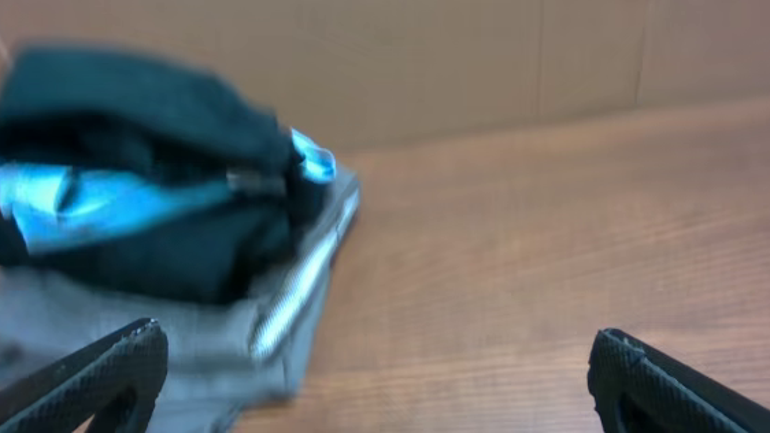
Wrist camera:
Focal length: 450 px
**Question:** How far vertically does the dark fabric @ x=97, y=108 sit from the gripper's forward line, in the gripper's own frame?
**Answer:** Up: 0.6 centimeters

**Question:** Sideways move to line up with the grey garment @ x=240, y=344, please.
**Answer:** Left: 8.6 centimeters

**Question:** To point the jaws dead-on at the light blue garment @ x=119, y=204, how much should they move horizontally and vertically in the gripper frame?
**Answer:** Left: 15.7 centimeters / down: 5.4 centimeters

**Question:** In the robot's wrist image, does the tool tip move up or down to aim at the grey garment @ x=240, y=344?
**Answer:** Down

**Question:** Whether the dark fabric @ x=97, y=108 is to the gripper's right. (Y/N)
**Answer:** N

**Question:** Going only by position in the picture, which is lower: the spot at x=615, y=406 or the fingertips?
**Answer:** The spot at x=615, y=406

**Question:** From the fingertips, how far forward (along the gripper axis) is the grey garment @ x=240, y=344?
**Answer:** 13.0 centimeters

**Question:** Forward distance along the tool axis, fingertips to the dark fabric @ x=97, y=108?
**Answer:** 16.1 centimeters

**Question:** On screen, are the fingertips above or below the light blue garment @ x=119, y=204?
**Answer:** Below

